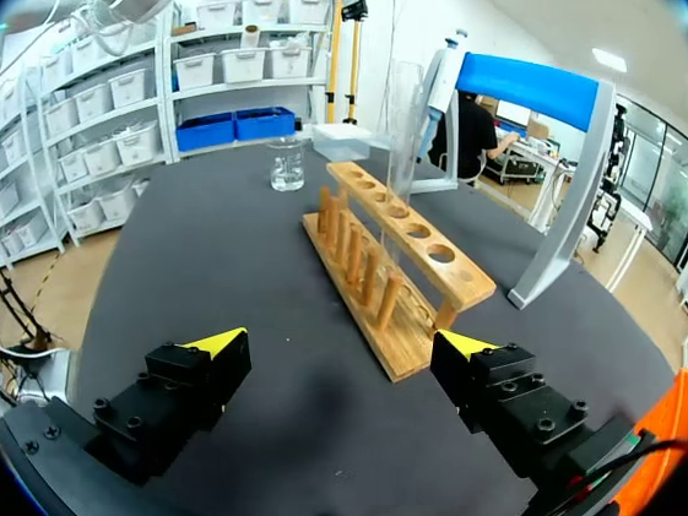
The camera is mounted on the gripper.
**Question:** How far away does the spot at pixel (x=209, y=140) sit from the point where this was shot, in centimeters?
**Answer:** About 143.0 cm from the camera.

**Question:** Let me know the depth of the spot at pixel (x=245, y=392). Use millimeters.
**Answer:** Close to 170 mm.

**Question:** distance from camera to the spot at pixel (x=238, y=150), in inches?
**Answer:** It's 24.9 in away.

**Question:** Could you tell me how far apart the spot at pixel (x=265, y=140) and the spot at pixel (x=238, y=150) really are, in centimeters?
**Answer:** About 113.5 cm, straight-line.

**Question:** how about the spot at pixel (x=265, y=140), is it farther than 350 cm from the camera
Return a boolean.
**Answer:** false

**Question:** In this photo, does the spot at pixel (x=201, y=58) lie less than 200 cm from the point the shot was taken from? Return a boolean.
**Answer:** true

